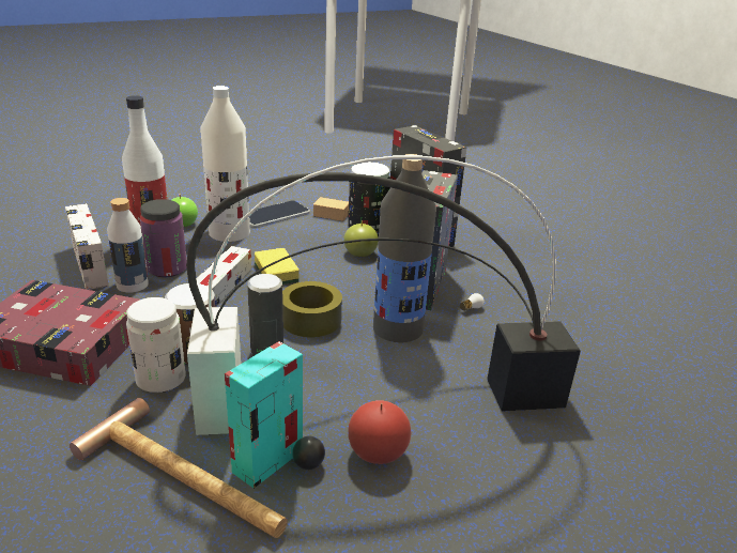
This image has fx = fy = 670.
depth of the phone at (277, 213)
a) 49 cm
b) 87 cm
c) 154 cm
Answer:
c)
What distance is the can at (265, 311) from the camera at?
a) 52 cm
b) 27 cm
c) 102 cm
d) 200 cm
Answer:
c)
How far back is the bottle at (225, 166) relative to pixel (539, 406), as seen by the camera?
a) 17 cm
b) 35 cm
c) 4 cm
d) 8 cm
Answer:
b)
Work out how far the box at (87, 246) is from the camera's viewpoint.
a) 119 cm
b) 181 cm
Answer:
a)
What's the depth of pixel (350, 194) in this frame?
a) 37 cm
b) 146 cm
c) 74 cm
d) 288 cm
Answer:
b)
How far is pixel (492, 363) from me, looking through this camera?
a) 458 cm
b) 217 cm
c) 102 cm
d) 48 cm
Answer:
c)
farther from camera: pixel (183, 367) than pixel (335, 226)?
a) No
b) Yes
Answer:
a)
